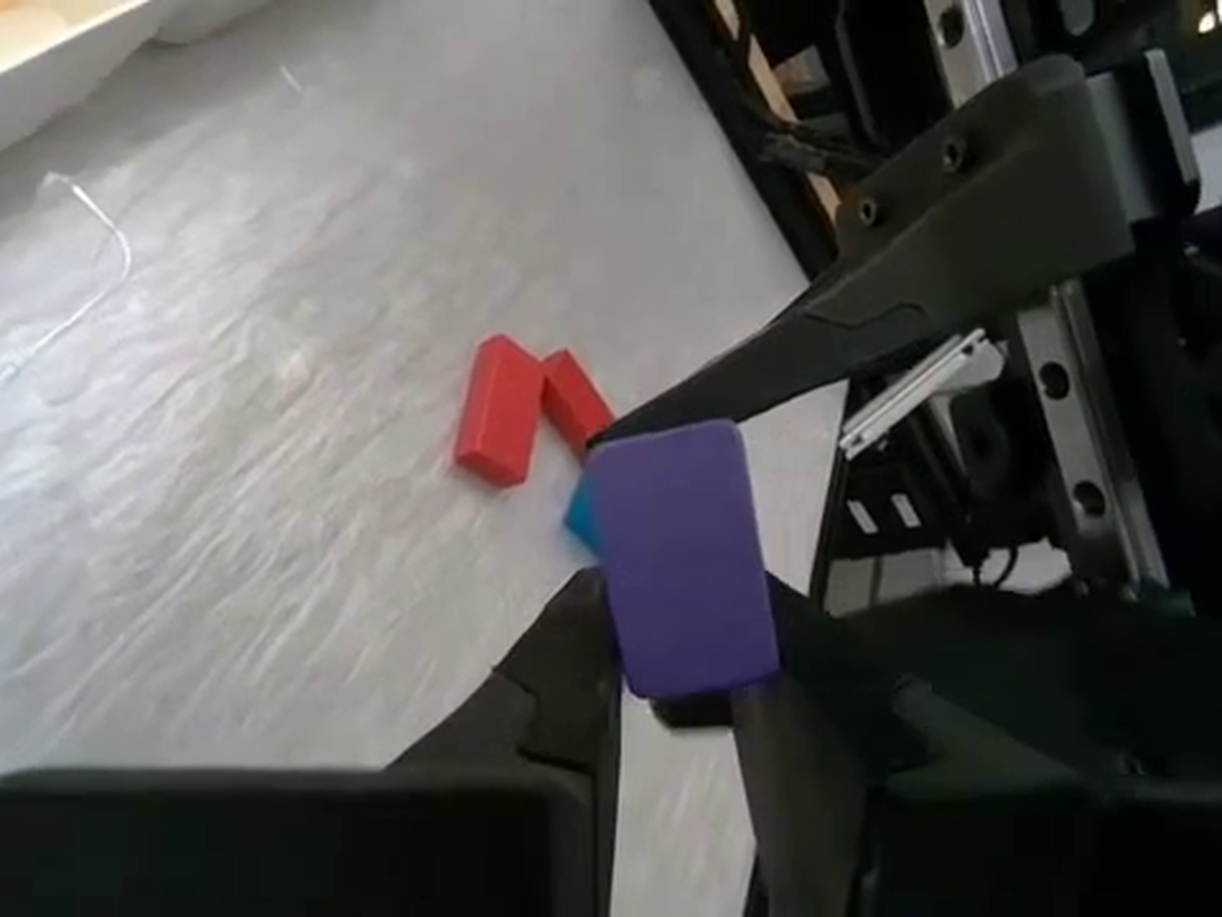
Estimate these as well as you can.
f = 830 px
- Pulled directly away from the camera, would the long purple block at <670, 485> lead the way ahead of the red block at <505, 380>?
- no
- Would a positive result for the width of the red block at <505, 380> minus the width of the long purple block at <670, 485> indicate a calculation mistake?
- no
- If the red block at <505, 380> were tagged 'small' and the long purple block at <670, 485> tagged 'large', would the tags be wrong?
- yes
